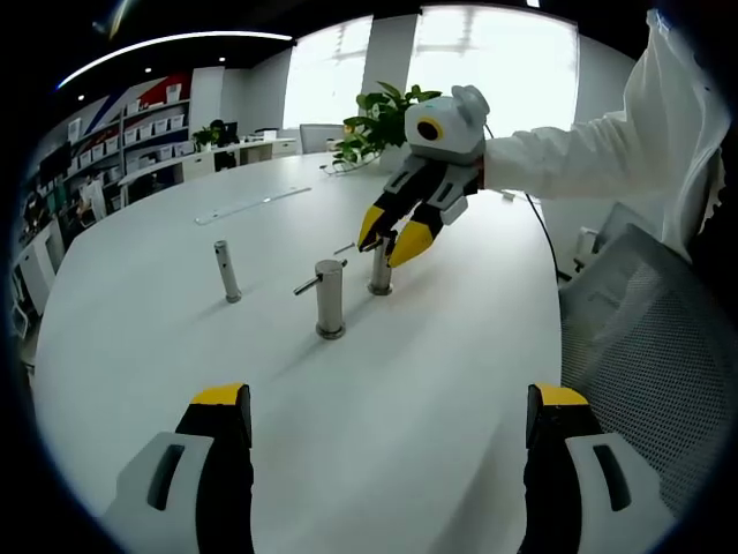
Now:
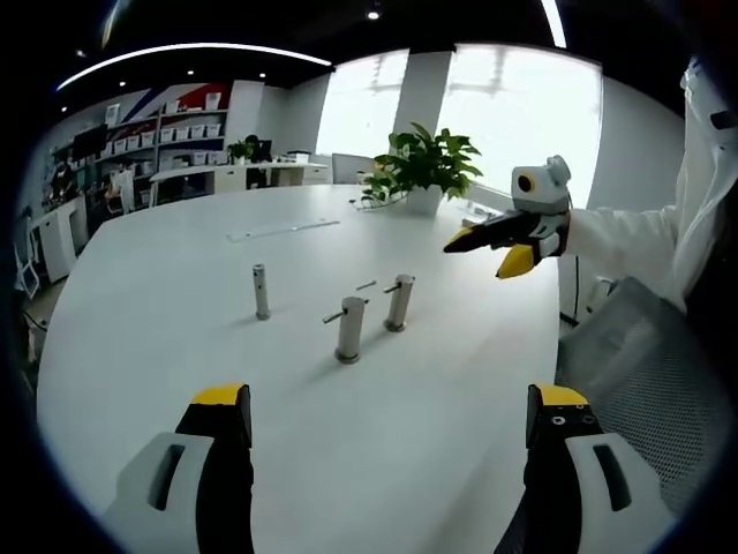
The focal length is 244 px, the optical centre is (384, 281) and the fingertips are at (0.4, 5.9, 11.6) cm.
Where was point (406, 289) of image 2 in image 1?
[388, 245]
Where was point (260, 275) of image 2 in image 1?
[223, 252]
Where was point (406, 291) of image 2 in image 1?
[389, 248]
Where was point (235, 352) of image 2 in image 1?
[208, 345]
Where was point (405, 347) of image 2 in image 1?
[394, 312]
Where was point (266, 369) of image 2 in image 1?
[247, 356]
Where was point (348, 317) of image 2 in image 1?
[325, 285]
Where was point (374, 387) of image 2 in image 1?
[365, 364]
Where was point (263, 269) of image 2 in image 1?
[225, 245]
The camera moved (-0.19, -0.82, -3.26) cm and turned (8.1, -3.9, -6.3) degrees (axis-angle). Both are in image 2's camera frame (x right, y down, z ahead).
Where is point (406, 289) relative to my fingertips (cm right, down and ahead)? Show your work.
Same point in image 1: (388, 245)
Lens distortion: small
Corrected for the turn = (388, 245) rotated by (-8.1, 3.9, 6.3) degrees = (407, 281)
Disparity in y = 281 - 289 = -8 px, too small to triangulate
Estimated depth ≈ 26.2 cm
Right of the camera = (x - centre x) × depth / focal length = (406 - 384) × 26.2 / 244 = 2.4 cm
Down from the camera = (y - centre y) × depth / focal length = (289 - 281) × 26.2 / 244 = 0.9 cm
From the fingertips = (right, down, depth) - fingertips = (2.4, 0.9, 26.2) - (0.4, 5.9, 11.6) = (2.0, -5.0, 14.6) cm
Would closing now pinch that exact spot? no
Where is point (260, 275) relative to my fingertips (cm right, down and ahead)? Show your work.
Same point in image 1: (223, 252)
Lens distortion: too large to triangulate
Estimated depth ≈ 23.0 cm
Right of the camera ≈ -12.9 cm
Down from the camera ≈ -0.6 cm
From the fingertips = (right, down, depth) - fingertips = (-12.9, -0.6, 23.0) - (0.4, 5.9, 11.6) = (-13.3, -6.5, 11.4) cm
Would closing now pinch that exact spot? no
